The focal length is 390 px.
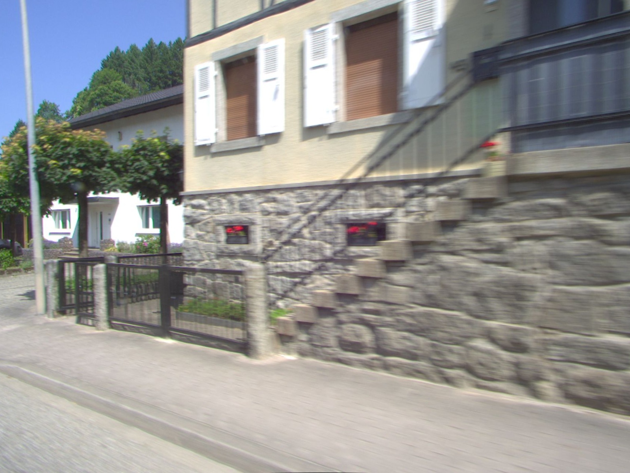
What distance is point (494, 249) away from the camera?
3.34 meters

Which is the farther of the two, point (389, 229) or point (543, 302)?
point (389, 229)

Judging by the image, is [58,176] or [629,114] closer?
[629,114]

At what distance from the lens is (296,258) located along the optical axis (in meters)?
5.86

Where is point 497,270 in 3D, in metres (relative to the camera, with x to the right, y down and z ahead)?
(1.59, 0.29, 3.34)

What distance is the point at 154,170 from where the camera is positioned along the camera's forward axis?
9.03m

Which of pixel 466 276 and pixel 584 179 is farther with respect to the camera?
pixel 466 276

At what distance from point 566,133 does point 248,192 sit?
459 cm

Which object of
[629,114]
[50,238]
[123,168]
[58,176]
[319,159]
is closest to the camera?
[629,114]

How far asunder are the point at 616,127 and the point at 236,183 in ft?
17.0

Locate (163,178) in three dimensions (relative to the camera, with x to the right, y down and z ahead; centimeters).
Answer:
(-370, -135, 947)

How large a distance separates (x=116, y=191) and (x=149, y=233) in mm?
10004

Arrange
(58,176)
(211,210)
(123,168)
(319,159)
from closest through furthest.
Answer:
(319,159) < (211,210) < (58,176) < (123,168)

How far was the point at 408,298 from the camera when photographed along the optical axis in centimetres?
377

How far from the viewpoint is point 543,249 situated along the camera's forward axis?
3.16 m

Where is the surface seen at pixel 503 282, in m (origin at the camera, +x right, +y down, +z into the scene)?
(1.61, 0.38, 3.29)

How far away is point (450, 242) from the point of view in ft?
11.6

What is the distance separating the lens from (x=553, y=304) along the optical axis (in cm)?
311

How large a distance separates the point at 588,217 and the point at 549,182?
378mm

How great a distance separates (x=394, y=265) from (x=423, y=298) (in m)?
0.43

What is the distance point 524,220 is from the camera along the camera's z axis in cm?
322

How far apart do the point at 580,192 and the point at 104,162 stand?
8.49 metres

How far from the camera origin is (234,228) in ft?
22.3
